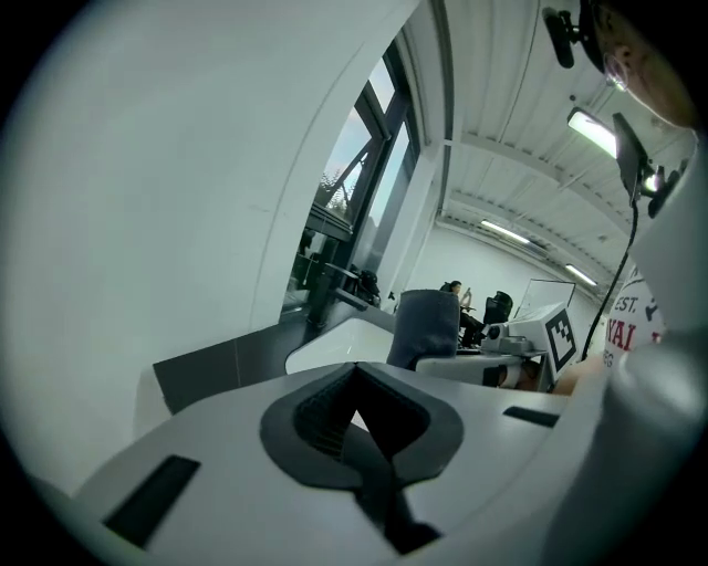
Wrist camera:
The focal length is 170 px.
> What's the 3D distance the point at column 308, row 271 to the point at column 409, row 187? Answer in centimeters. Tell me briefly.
Estimated: 160.6cm.
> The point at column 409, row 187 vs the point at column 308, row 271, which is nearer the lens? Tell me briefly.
The point at column 308, row 271 is the nearer one.
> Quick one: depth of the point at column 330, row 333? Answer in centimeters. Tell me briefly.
49.3cm.
